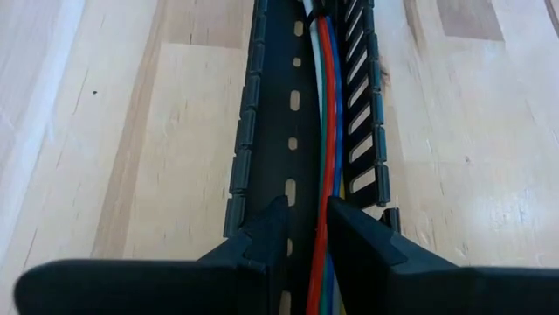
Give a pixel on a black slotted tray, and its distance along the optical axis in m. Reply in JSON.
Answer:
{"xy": [293, 105], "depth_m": 0.147}

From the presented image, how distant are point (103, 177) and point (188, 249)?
51 millimetres

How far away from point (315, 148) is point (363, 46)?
0.172 ft

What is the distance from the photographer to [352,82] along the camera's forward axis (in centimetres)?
13.8

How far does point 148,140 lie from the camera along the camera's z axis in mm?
134

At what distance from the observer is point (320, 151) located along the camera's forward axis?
140mm

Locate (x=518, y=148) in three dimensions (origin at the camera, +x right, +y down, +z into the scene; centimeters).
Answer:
(13.5, -0.7, 16.0)

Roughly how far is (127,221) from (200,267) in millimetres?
104

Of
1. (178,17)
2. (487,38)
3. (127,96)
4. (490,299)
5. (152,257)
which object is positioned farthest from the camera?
(487,38)

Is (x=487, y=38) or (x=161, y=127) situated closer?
(x=161, y=127)

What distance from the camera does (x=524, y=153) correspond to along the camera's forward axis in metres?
0.159

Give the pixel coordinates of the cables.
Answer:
[325, 105]

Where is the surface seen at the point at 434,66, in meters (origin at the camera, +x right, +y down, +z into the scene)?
(0.094, -0.057, 0.172)

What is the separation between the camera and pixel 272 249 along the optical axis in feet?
0.209

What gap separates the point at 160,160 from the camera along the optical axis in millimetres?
131

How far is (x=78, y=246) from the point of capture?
11.5 cm

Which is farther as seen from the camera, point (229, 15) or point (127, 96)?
point (229, 15)

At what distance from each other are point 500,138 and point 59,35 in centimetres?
24.8

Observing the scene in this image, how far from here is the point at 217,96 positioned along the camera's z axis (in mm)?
146
